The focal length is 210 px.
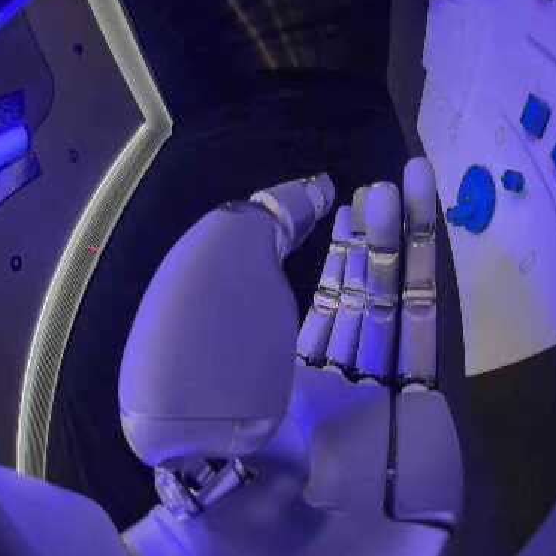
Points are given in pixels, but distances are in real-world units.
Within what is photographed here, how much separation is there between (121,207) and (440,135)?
64.45 inches

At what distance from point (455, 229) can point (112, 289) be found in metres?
1.361

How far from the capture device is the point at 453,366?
20.7cm

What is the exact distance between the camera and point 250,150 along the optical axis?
1.034 meters

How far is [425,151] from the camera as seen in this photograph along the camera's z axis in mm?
296

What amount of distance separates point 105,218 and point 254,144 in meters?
1.046

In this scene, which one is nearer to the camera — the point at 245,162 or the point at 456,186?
the point at 456,186

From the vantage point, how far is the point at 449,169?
8.37 inches

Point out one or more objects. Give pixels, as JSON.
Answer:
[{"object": "knob", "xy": [473, 201]}]

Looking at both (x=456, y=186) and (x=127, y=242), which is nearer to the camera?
(x=456, y=186)

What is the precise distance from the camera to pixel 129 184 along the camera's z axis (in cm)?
117.5

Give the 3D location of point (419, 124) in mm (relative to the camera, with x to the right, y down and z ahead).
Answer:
(295, -245, 305)

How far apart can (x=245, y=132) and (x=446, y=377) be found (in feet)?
4.303

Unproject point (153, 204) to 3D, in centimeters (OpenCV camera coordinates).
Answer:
(-78.4, -35.0, 108.9)

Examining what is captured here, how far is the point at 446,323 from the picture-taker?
0.241m

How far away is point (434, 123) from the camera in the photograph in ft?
0.779

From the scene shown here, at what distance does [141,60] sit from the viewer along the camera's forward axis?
1.222 metres
